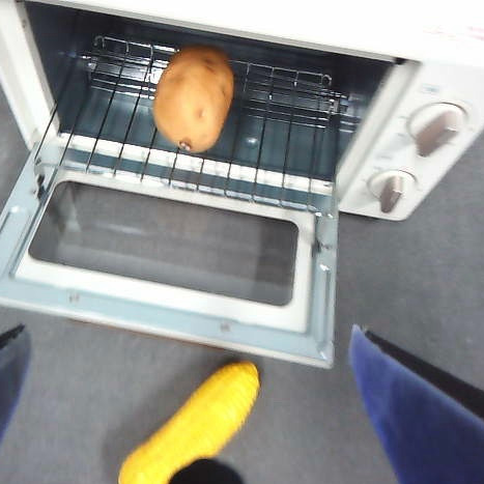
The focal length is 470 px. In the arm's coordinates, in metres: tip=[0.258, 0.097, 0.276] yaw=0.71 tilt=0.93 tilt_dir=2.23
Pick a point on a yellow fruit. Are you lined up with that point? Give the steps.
Yellow fruit: pixel (196, 429)
Where the gripper would land if lowered vertically: (171, 453)
Error right in the image ≈ 0.017 m
Error up in the image ≈ 0.015 m
Image right, in the arm's axes = (cos(yaw), sin(yaw)) = (cos(0.71), sin(0.71)) = (0.758, 0.652)
Image up, in the arm's axes = (-sin(yaw), cos(yaw)) = (-0.652, 0.758)
Move = error right * image right + error up * image up = 0.017 * (0.758, 0.652) + 0.015 * (-0.652, 0.758) = (0.003, 0.022) m
New position = tip + move = (0.258, 0.097) + (0.003, 0.022) = (0.261, 0.119) m
Length of the move = sqrt(0.003^2 + 0.022^2) = 0.022 m
Lined up (within 0.02 m)? 0.022 >= 0.02, so no
